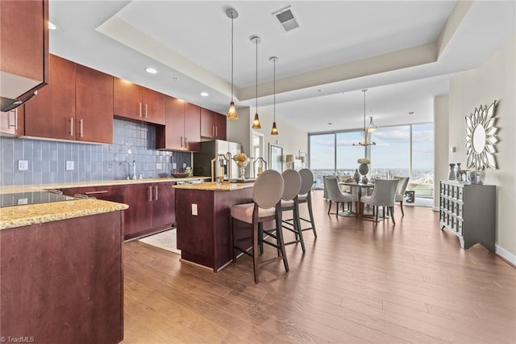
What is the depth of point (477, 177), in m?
3.035
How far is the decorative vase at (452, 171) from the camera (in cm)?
380.5
